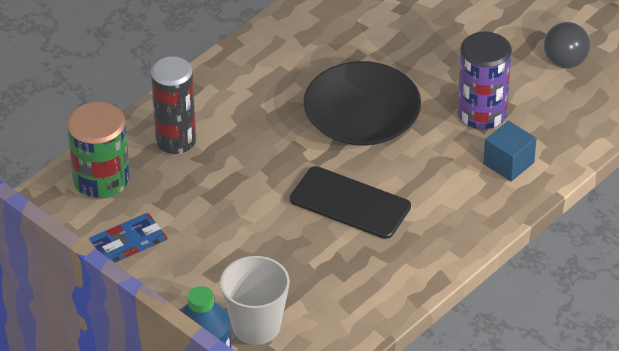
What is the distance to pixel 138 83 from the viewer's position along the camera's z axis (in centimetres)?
480.2

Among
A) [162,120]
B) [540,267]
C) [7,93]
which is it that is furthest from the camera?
[7,93]

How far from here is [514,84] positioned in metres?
3.461

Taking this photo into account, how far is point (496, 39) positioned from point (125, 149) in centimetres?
50.2

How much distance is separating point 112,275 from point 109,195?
13.90 inches

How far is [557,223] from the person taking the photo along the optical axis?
4.551 meters

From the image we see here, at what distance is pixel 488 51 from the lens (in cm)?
332.8

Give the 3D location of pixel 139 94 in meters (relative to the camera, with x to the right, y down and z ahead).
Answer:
(-0.315, -0.150, 4.782)

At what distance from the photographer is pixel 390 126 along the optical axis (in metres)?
3.401

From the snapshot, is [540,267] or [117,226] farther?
[540,267]

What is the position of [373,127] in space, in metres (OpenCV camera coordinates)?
(0.084, -0.063, 3.400)

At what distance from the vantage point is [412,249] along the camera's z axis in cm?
325.5

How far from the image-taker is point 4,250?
3130 mm

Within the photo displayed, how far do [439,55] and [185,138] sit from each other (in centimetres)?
38.7

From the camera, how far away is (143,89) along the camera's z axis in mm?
4791

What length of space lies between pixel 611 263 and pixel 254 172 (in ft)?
4.237
